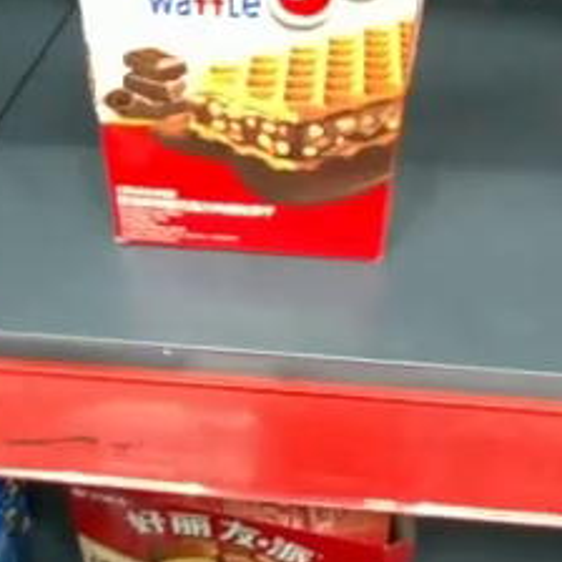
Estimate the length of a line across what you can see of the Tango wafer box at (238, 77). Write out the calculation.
True size ≈ 10.0 cm
Edges: (91, 77), (410, 77)
Size in the image = 410 - 91 = 319 px
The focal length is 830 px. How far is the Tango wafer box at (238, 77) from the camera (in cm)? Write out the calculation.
Depth = focal length × true size / size in the image = 830 × 10.0 / 319 = 26.0 cm
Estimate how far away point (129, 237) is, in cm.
30.4
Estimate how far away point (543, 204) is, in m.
0.328
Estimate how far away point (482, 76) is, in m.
0.413
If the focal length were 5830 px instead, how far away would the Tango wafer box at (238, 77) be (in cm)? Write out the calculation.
Depth = focal length × true size / size in the image = 5830 × 10.0 / 319 = 182.8 cm
